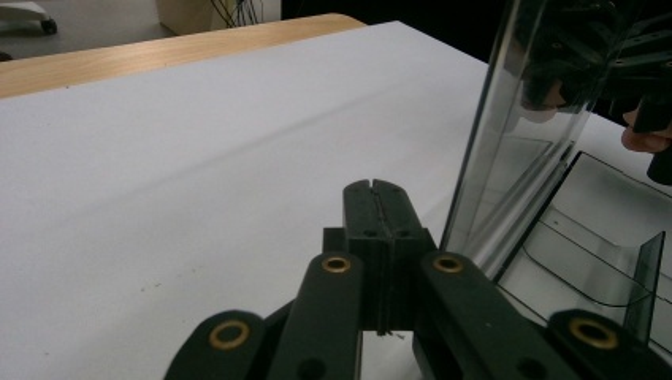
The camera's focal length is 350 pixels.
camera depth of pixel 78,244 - 153 mm
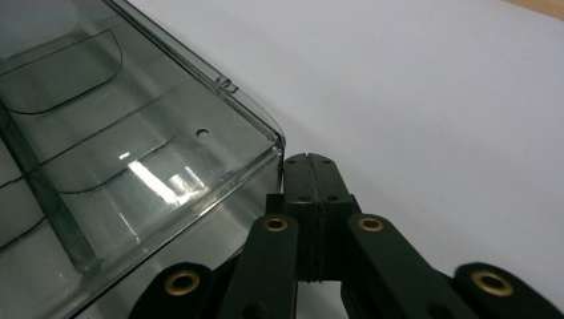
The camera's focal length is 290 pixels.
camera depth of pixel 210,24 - 193 mm
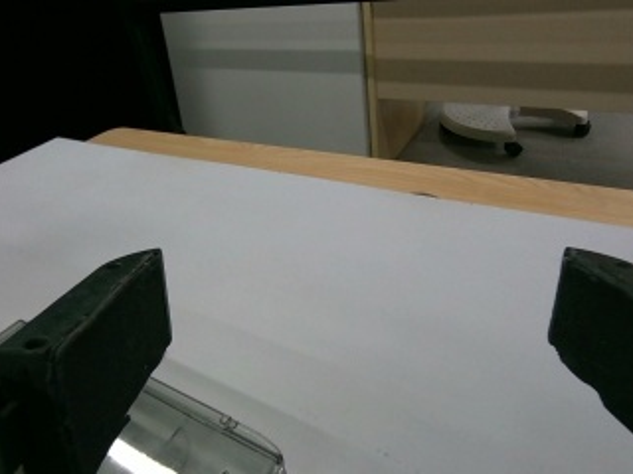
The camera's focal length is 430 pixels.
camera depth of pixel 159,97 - 1522 mm
